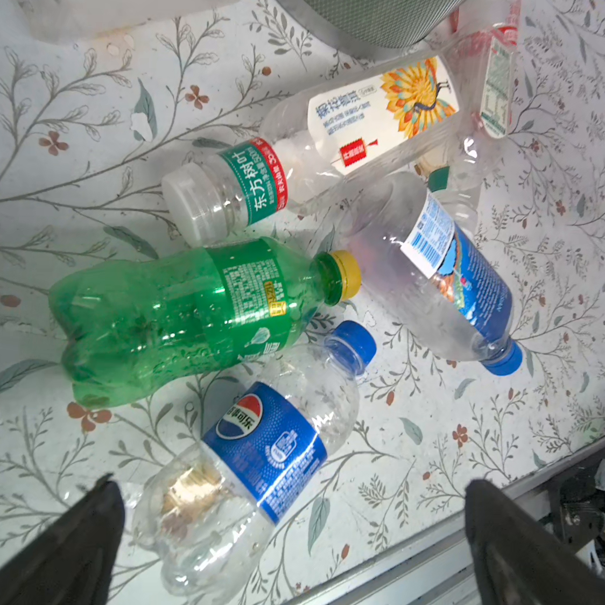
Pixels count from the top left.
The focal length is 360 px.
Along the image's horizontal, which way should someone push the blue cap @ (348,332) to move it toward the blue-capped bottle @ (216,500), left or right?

left

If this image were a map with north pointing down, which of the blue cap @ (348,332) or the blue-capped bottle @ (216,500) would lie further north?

the blue-capped bottle

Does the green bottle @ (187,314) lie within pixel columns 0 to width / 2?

yes

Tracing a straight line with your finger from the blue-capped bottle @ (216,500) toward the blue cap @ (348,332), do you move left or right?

right

